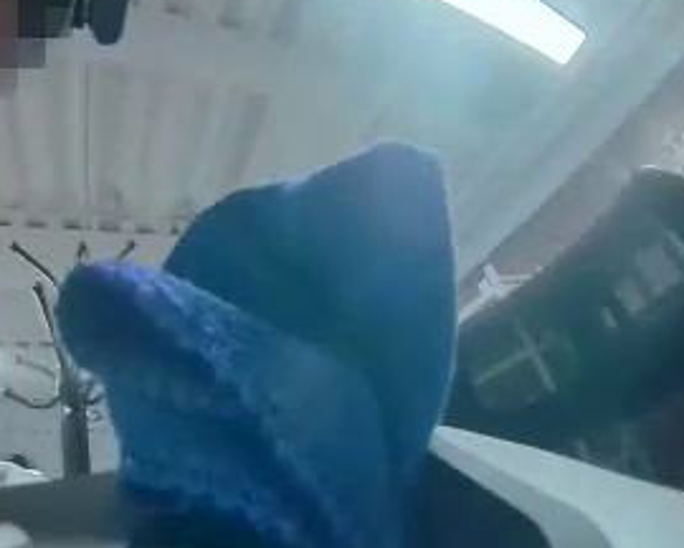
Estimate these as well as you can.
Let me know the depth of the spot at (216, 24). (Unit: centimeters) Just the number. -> 155.0
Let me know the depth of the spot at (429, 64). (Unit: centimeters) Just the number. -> 200.6
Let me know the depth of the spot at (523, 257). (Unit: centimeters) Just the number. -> 274.7
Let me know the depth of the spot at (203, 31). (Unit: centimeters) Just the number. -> 151.2
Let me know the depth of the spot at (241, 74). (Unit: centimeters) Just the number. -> 153.5
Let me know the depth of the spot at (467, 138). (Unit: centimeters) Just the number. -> 226.6
